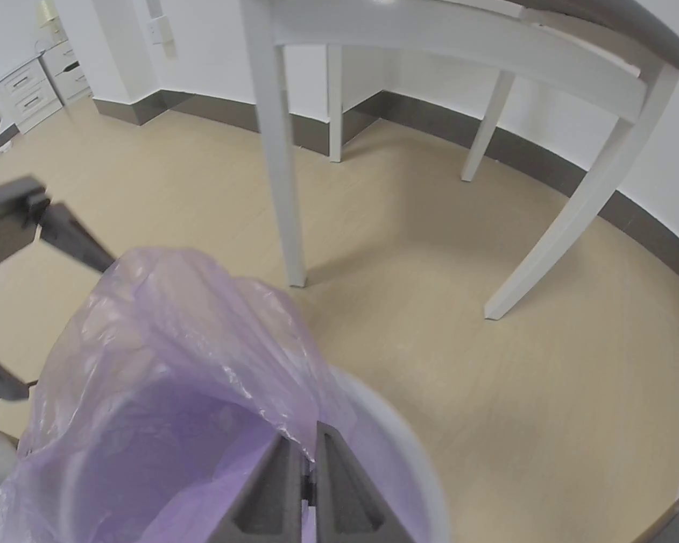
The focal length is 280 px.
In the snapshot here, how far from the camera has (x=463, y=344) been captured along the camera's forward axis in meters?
0.415

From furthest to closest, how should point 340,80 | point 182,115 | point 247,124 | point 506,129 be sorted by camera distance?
1. point 182,115
2. point 247,124
3. point 506,129
4. point 340,80

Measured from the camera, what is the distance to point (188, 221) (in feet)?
1.811

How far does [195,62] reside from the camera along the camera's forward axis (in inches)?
26.86

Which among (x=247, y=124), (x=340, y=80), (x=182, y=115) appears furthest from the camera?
(x=182, y=115)

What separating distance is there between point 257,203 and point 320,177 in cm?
16.2

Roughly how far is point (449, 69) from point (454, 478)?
86.3cm

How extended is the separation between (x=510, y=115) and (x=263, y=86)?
0.698 meters

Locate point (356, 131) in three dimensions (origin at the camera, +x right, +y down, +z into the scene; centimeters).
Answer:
(5.5, -39.3, 74.6)

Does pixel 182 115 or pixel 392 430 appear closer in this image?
pixel 392 430

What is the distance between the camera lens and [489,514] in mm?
273

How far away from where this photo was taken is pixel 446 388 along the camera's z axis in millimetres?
376

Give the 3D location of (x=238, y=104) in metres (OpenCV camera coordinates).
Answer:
(-0.285, -0.496, 0.720)

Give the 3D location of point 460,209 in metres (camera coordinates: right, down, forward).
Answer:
(0.267, -0.137, 0.593)

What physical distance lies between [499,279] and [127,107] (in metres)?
1.342

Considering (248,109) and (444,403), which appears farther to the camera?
(248,109)

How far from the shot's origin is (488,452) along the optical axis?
322mm

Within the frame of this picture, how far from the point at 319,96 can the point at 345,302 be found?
1.548ft

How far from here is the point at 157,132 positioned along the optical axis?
81.2cm

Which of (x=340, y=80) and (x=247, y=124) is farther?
(x=247, y=124)

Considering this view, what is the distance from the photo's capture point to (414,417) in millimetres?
352

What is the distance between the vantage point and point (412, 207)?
587 mm

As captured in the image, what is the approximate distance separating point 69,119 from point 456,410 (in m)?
2.195
